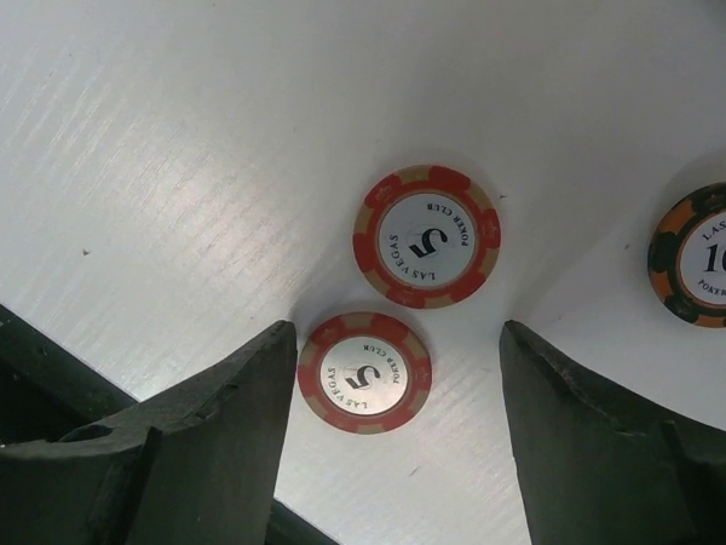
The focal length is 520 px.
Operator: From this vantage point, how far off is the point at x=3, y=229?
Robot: 0.155 m
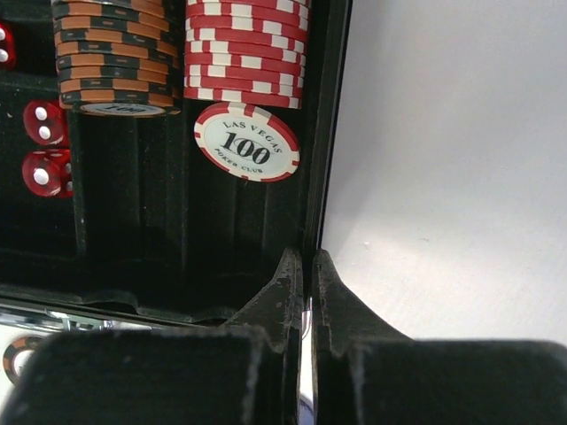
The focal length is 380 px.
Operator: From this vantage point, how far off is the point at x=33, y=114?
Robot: 0.160 m
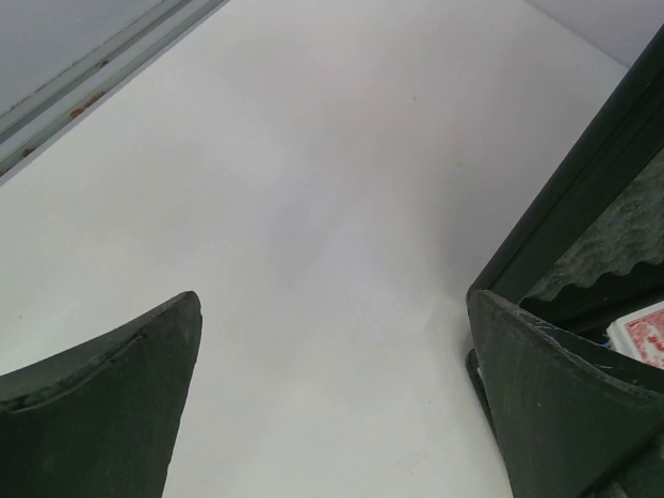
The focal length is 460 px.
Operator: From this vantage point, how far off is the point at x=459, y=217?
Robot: 0.355 m
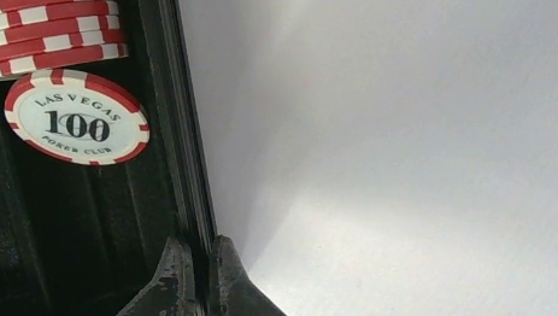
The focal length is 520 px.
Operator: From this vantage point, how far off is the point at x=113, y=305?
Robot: 0.155 m
